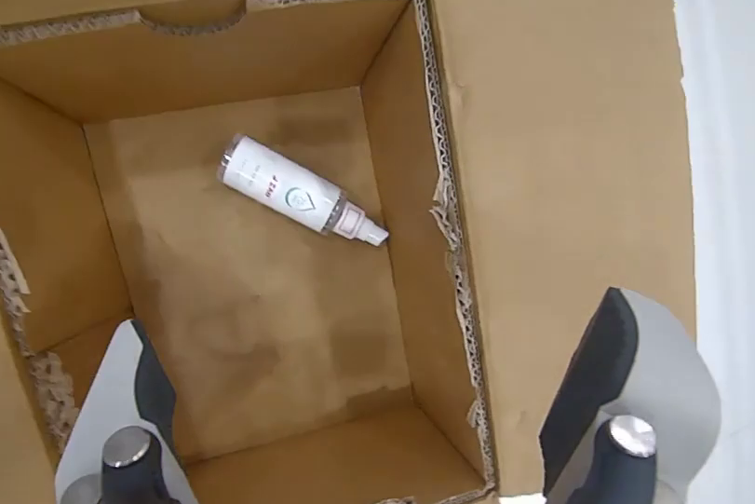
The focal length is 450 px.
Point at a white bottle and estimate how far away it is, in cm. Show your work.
Location: (255, 170)
Opposite edges: (224, 154), (385, 237)
Span in the image = √((385 - 224)² + (237 - 154)²) = 181 px
True span ≈ 13.7 cm
Depth = focal length · true span / span in the image = 450 · 13.7 / 181 = 34.1 cm
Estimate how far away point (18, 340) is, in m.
0.213
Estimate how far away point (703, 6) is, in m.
1.158
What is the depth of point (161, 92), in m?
0.306
